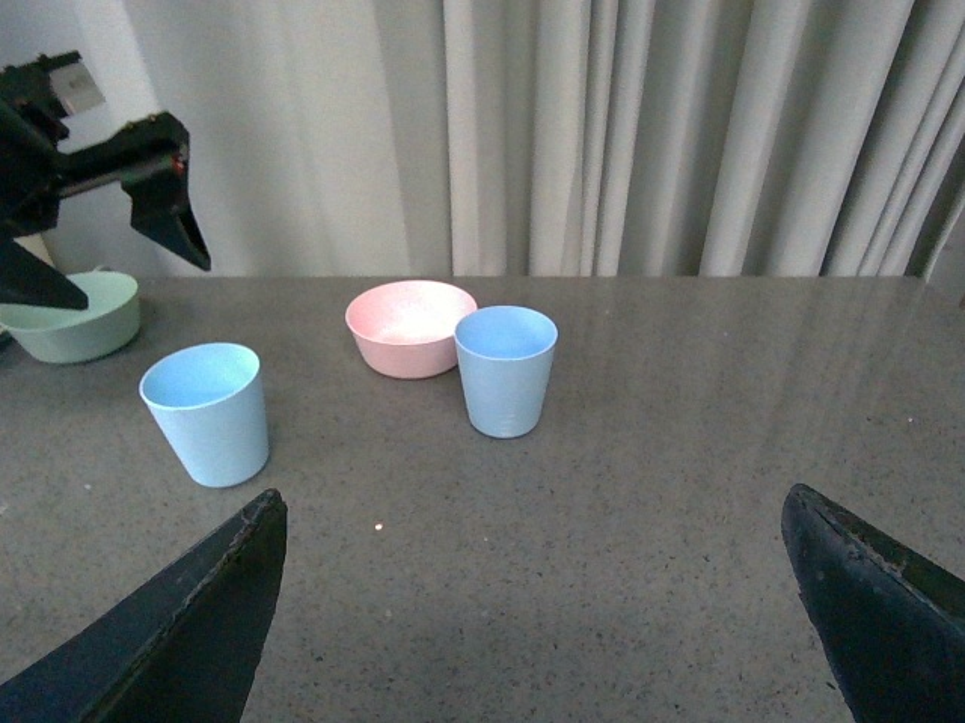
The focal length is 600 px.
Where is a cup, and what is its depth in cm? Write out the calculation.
Position in the image: (208, 420)
Endpoints: (183, 349), (257, 472)
Apparent span = sqrt((257 - 183)^2 + (472 - 349)^2) = 144 px
Physical span ≈ 10.2 cm
Distance = focal length * physical span / apparent span = 600 * 10.2 / 144 = 42.5 cm
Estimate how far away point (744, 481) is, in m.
0.430
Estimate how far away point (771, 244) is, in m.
0.719
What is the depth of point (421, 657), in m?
0.319
